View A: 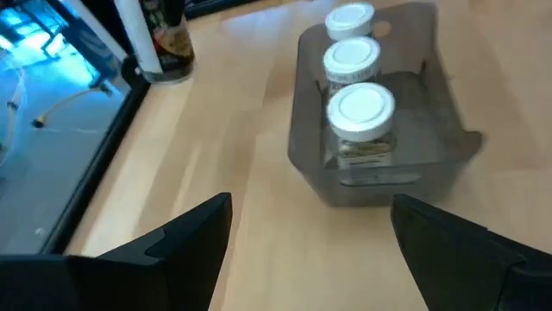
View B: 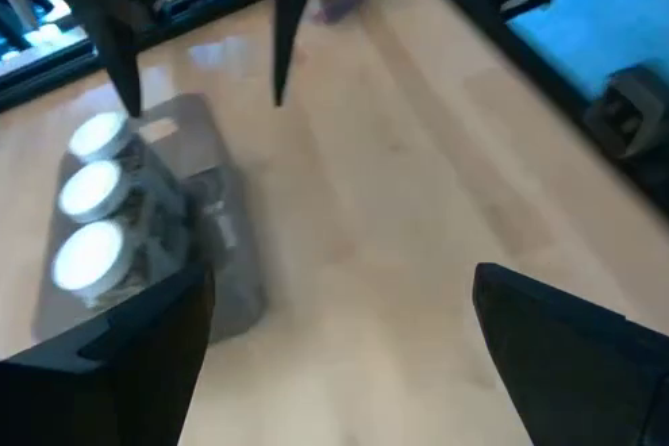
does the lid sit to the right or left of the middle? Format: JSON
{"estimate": "left"}
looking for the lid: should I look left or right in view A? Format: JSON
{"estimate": "right"}
